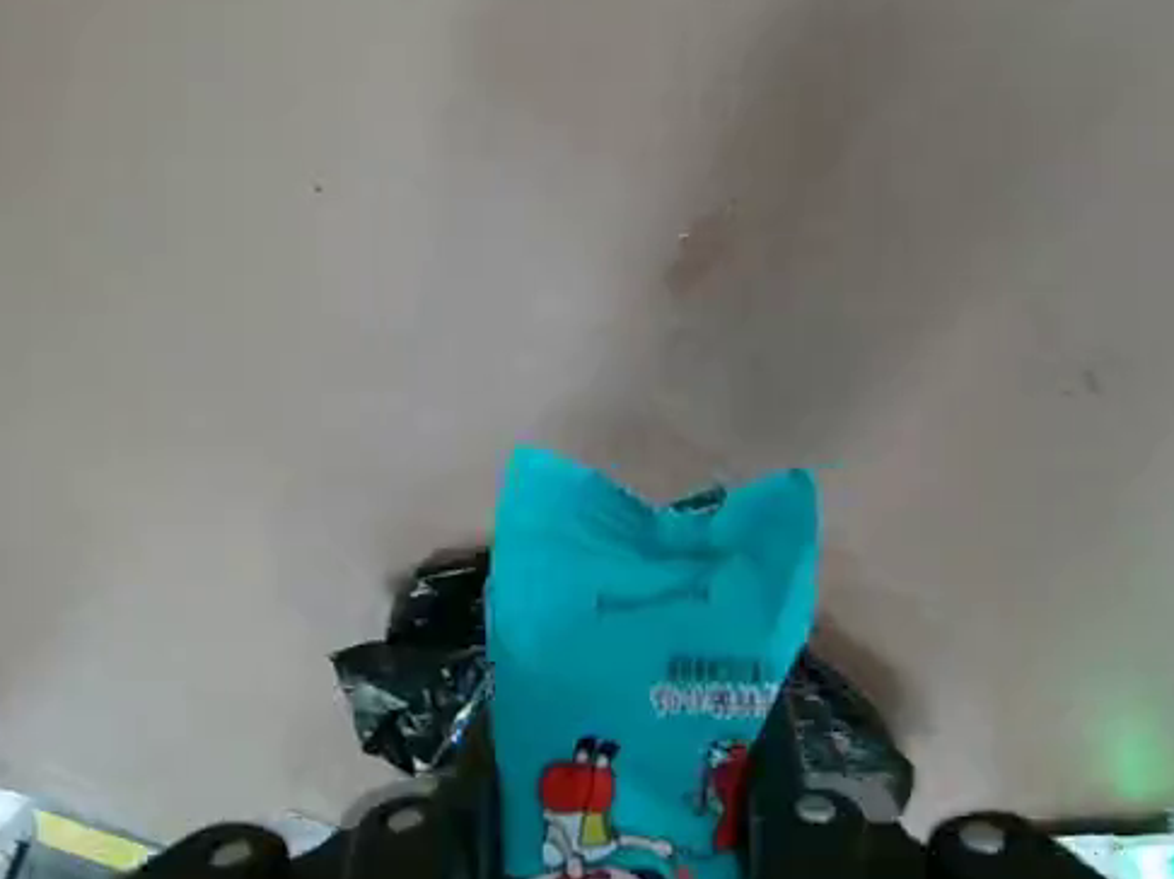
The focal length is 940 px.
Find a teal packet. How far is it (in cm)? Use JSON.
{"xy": [648, 621], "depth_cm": 13.7}
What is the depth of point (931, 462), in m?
0.516
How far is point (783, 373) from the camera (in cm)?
49.4
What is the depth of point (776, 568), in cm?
14.7
